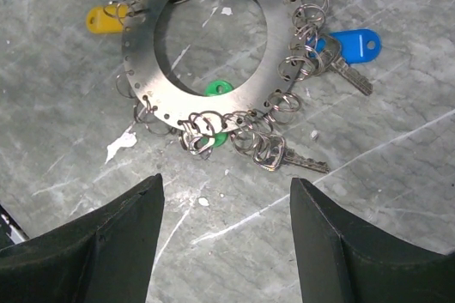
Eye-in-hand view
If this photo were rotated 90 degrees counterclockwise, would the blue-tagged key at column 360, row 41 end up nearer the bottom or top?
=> top
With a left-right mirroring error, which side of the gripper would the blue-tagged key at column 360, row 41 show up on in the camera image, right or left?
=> left
